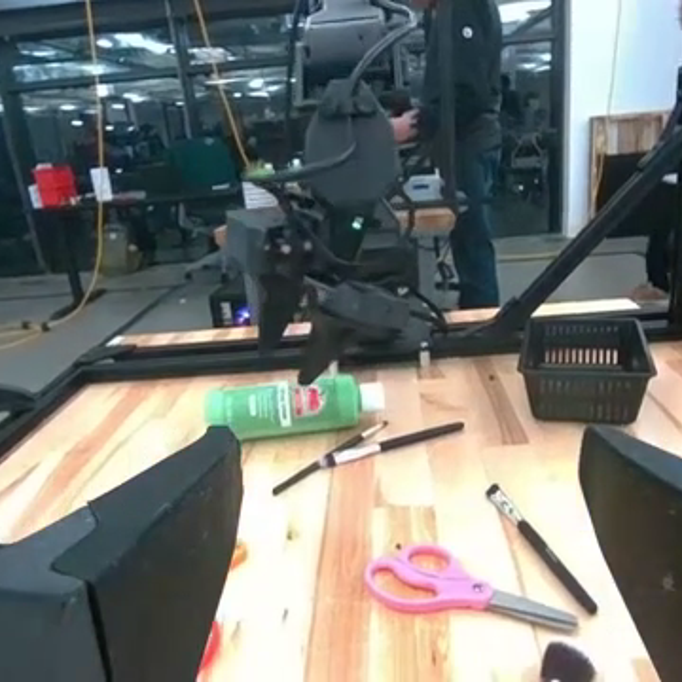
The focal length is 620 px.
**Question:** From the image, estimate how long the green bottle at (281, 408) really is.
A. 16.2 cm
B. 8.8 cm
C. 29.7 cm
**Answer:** A

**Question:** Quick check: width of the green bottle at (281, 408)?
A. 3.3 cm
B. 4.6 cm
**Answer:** B

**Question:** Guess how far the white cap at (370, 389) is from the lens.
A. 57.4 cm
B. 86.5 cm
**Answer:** A

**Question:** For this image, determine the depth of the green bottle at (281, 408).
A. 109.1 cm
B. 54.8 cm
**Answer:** B

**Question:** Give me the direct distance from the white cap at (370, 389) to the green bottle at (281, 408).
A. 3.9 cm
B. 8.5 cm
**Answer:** B

